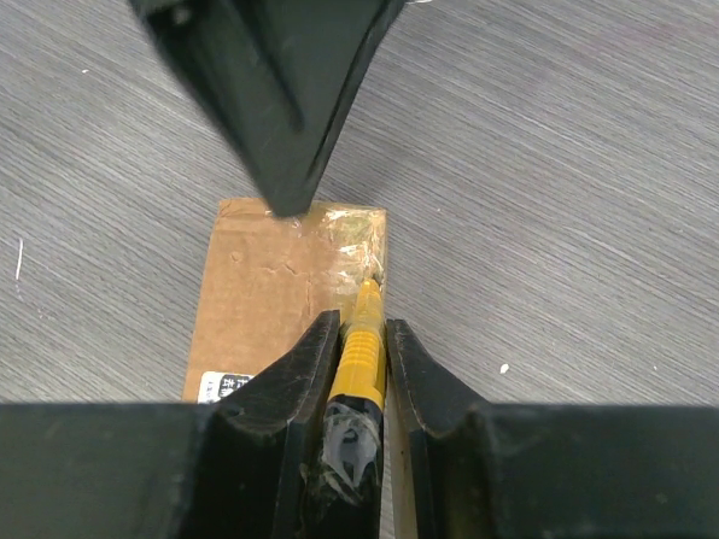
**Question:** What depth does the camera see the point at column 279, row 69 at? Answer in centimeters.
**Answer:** 13.5

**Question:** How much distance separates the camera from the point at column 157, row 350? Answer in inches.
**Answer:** 10.2

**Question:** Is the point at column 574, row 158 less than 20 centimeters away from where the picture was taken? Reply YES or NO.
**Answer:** NO.

